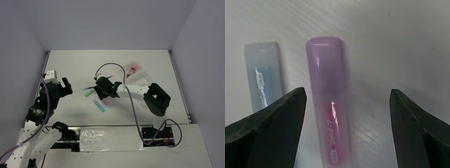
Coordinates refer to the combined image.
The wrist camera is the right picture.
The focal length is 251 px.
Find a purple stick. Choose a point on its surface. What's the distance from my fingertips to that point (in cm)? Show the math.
Where the fingertips would meet: pixel (346, 94), depth ≈ 14.9 cm
Purple stick: pixel (330, 109), depth ≈ 19.3 cm
Ahead = object depth - fingertip depth = 19.3 - 14.9 = 4.4 cm
Right of the fingertips ≈ -1.4 cm
Down from the fingertips ≈ 1.7 cm
Distance = sqrt(ahead^2 + right^2 + down^2) = sqrt(4.4^2 + (-1.4)^2 + 1.7^2) = 4.9 cm
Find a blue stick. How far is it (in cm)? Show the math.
Pixel: (264, 74)
Opposite edges: (247, 78), (280, 74)
Size in the image = sqrt((280 - 247)^2 + (78 - 74)^2) = 33 px
True size ≈ 2.6 cm
Distance from the camera = focal length * true size / size in the image = 251 * 2.6 / 33 = 19.8 cm
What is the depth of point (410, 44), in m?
0.183
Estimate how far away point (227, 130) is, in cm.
8.4
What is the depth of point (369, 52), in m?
0.186
